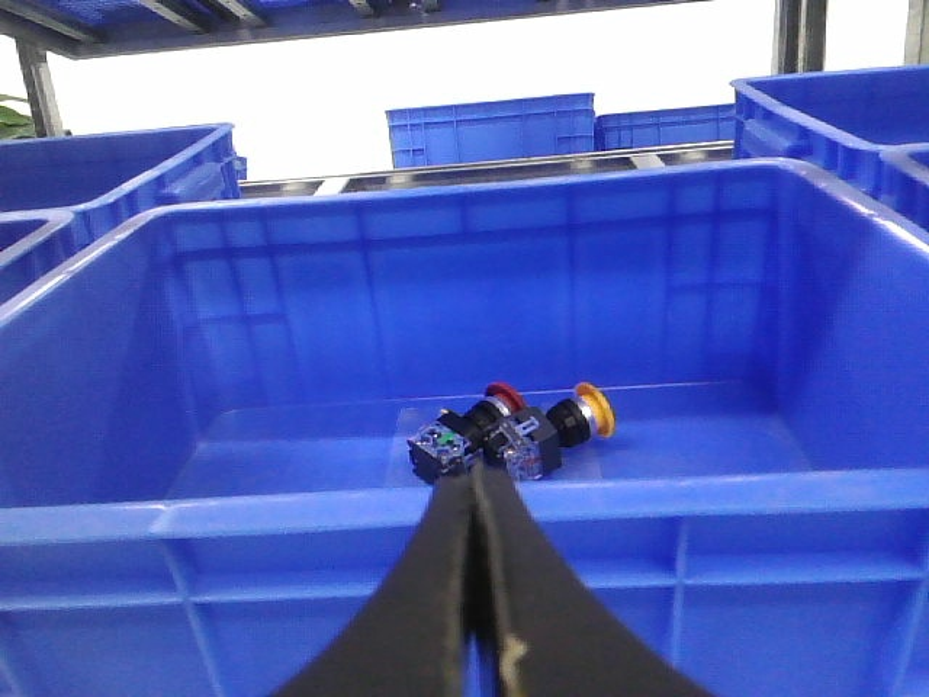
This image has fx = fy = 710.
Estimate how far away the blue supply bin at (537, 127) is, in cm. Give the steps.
Physical span ≈ 42.0 cm
Opposite edges: (390, 139), (593, 121)
Apparent span = √((593 - 390)² + (139 - 121)²) = 204 px
Depth = focal length × physical span / apparent span = 710 × 42.0 / 204 = 146.2 cm
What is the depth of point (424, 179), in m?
1.148
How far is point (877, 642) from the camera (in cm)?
21.0
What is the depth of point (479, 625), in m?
0.096
